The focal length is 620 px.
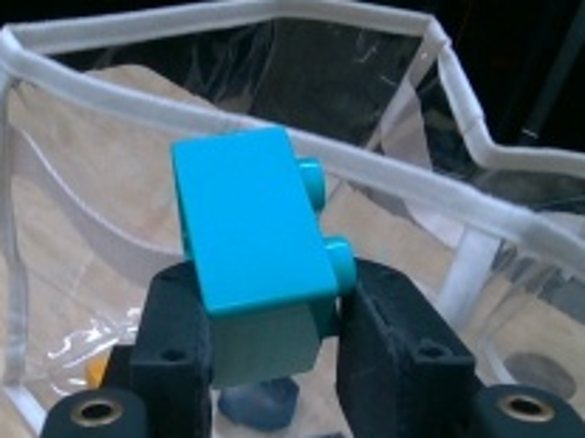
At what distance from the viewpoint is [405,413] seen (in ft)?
0.247

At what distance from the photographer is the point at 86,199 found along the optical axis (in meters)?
0.238

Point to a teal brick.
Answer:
(258, 247)

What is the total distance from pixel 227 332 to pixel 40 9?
1.580m

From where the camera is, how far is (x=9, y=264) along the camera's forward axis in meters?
0.277

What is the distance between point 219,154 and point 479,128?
20.0 cm

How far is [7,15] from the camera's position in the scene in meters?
1.396

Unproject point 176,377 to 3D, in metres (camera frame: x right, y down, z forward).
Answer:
(-0.014, 0.019, 0.071)

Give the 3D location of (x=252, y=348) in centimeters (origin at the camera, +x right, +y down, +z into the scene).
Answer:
(-0.6, 2.0, 9.6)

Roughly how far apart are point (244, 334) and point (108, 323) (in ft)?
1.013

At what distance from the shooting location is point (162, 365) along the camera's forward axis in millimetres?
70

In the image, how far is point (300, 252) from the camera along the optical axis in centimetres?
9.3

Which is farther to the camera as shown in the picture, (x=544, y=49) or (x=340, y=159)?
(x=544, y=49)

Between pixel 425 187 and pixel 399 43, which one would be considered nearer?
pixel 425 187

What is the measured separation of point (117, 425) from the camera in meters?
0.063

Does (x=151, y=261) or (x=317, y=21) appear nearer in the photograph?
(x=151, y=261)

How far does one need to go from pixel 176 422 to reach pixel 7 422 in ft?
0.944

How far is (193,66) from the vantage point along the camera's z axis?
0.292m
